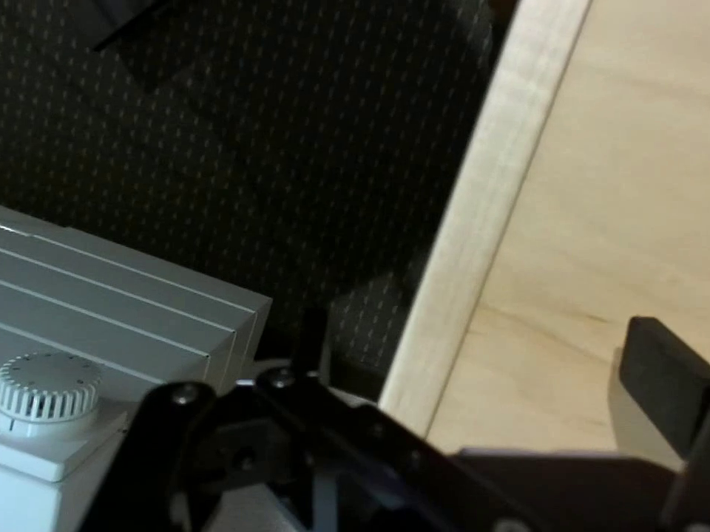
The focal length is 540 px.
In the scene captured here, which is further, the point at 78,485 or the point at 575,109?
the point at 78,485

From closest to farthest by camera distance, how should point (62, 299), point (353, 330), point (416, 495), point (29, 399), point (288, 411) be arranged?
point (416, 495), point (288, 411), point (29, 399), point (62, 299), point (353, 330)

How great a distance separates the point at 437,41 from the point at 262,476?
0.80m

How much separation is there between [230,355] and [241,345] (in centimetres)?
4.1

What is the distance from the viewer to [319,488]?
3.81 inches

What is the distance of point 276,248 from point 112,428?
1.810 ft

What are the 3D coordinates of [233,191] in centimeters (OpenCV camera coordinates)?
(-20.1, -12.5, 91.4)

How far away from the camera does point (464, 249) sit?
175 millimetres

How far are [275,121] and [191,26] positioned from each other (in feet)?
0.64

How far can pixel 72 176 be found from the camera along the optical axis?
96.2 centimetres

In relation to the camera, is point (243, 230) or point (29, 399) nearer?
point (29, 399)

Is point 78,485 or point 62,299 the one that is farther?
point 62,299

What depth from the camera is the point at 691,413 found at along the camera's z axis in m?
0.12

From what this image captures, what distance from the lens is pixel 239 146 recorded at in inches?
35.32

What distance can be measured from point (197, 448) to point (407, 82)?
802 mm

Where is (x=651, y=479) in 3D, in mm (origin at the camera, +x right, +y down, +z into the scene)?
(50, 36, 89)

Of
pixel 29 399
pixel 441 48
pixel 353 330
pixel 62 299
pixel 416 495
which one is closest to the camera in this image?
pixel 416 495

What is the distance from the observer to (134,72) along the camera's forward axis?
90.4 centimetres

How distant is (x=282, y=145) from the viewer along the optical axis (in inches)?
34.79

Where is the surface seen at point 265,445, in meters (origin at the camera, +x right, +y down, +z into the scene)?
(-0.019, 0.038, 0.115)

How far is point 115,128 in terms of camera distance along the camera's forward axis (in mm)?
930

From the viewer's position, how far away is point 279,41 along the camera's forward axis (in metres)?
0.85

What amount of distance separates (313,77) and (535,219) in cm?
74.7
